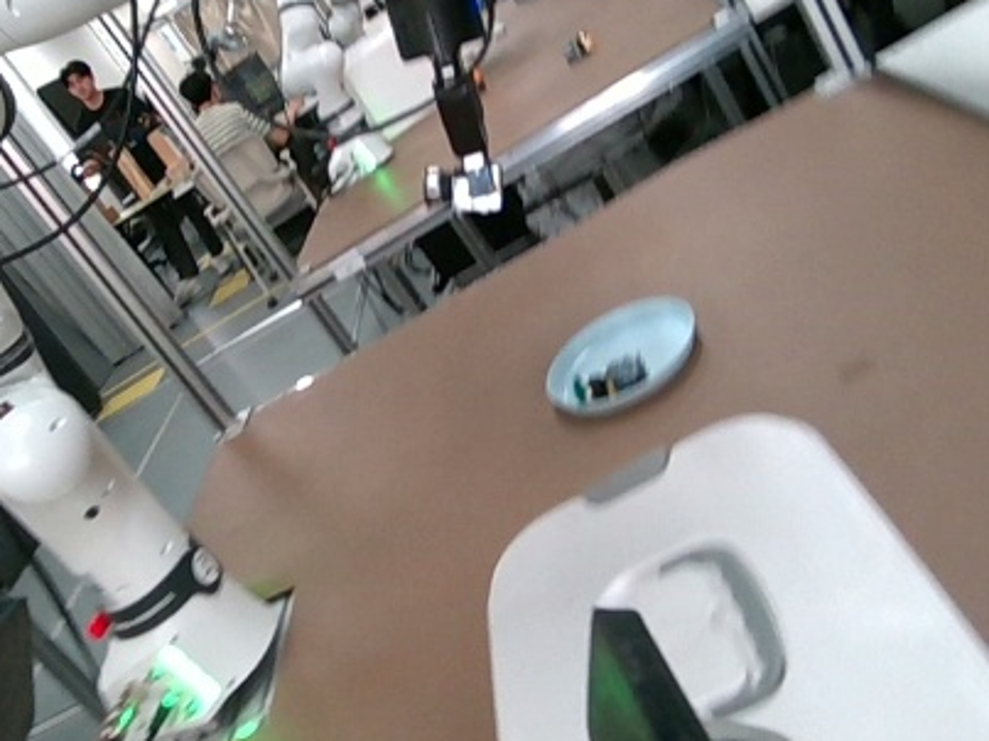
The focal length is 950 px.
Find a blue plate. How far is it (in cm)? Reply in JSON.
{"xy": [656, 327], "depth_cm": 107.2}
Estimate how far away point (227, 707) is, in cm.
97.2
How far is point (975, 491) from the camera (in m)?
0.662
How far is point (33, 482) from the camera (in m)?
0.861
